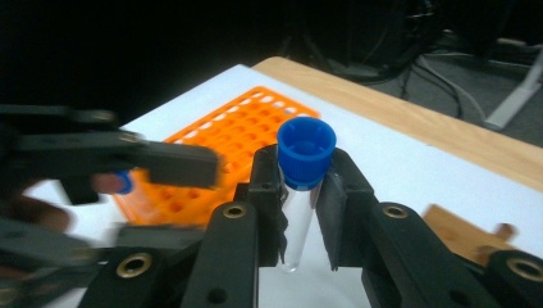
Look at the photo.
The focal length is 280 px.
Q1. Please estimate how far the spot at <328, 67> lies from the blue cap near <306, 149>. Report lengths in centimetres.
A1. Roughly 157.9 centimeters

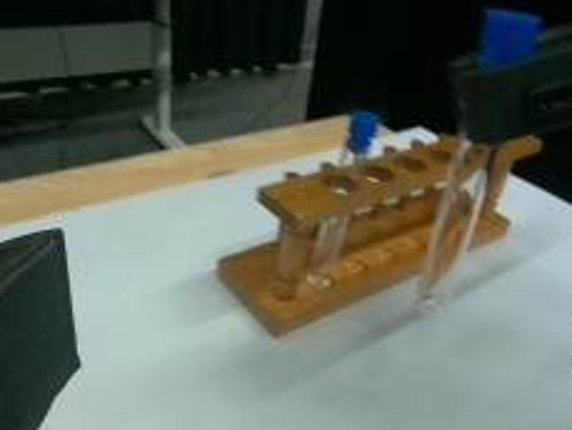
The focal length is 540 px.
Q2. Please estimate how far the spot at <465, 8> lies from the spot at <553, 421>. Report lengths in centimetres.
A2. Roughly 108.3 centimeters

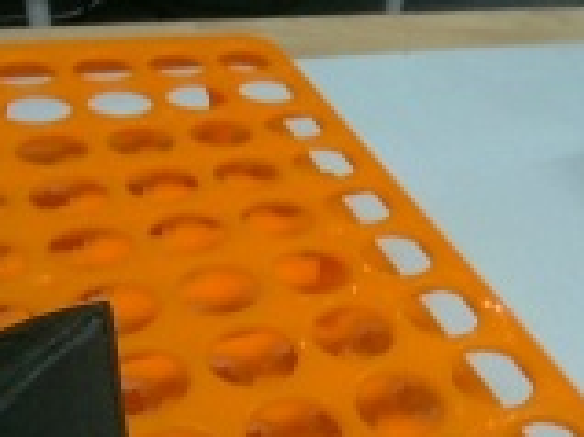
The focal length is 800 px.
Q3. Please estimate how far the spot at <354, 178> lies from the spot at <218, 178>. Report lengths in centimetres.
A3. Roughly 3.7 centimeters

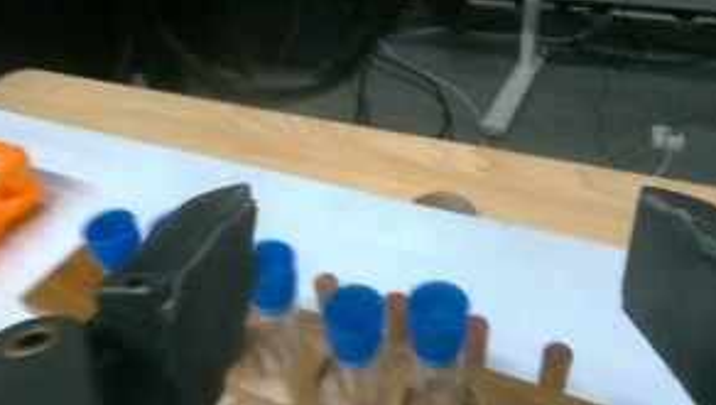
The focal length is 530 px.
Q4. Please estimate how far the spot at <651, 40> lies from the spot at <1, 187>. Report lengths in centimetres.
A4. Roughly 190.3 centimeters

